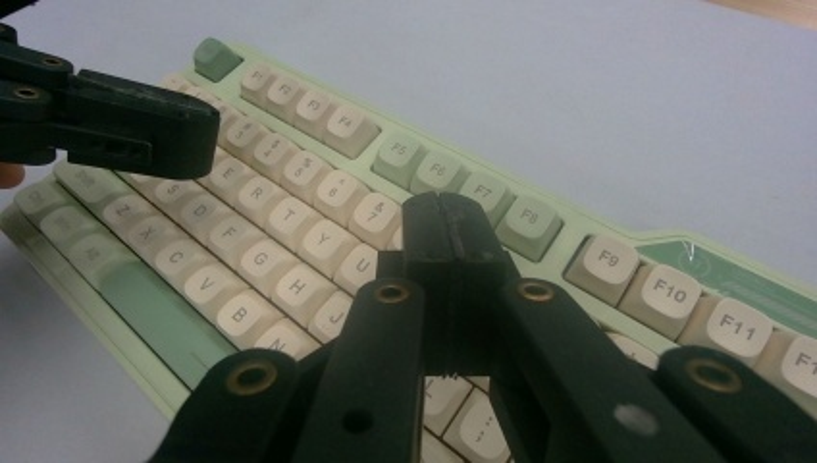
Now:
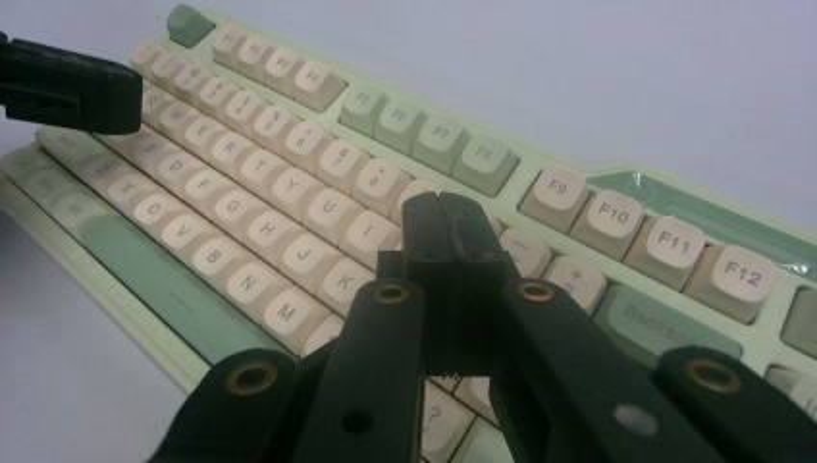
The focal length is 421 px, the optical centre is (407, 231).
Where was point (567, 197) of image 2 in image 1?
[619, 269]
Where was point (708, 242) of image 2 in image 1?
[774, 328]
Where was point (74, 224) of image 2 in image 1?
[91, 270]
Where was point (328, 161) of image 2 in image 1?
[363, 215]
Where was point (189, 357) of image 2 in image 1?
hidden
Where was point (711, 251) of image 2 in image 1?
[780, 340]
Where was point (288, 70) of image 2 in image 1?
[320, 113]
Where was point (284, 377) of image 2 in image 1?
on the gripper
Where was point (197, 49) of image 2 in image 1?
[223, 83]
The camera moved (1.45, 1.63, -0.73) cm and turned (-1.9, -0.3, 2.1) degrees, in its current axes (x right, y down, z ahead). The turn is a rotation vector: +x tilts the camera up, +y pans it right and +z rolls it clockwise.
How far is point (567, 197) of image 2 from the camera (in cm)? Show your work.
Match in image 1: (619, 269)
Lens distortion: small
Corrected for the turn = (619, 269) rotated by (1.9, 0.3, -2.1) degrees = (622, 247)
Disparity in x = 622 − 567 = 55 px
Pixels from centre = 622 − 407 = 215 px
Depth = (focal length × move right − pixels from centre × move ahead) ÷ disparity = (421 × 1.45 − 215 × (-0.73)) ÷ 55 = (610.45 − (-156.95)) ÷ 55 = 767.4 ÷ 55 = 14.0 cm
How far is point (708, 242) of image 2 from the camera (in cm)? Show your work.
Match in image 1: (774, 328)
Lens distortion: small
Corrected for the turn = (774, 328) rotated by (1.9, 0.3, -2.1) degrees = (779, 300)
Disparity in x = 779 − 708 = 71 px
Pixels from centre = 779 − 407 = 372 px
Depth = (focal length × move right − pixels from centre × move ahead) ÷ disparity = (421 × 1.45 − 372 × (-0.73)) ÷ 71 = (610.45 − (-271.56)) ÷ 71 = 882.01 ÷ 71 = 12.4 cm
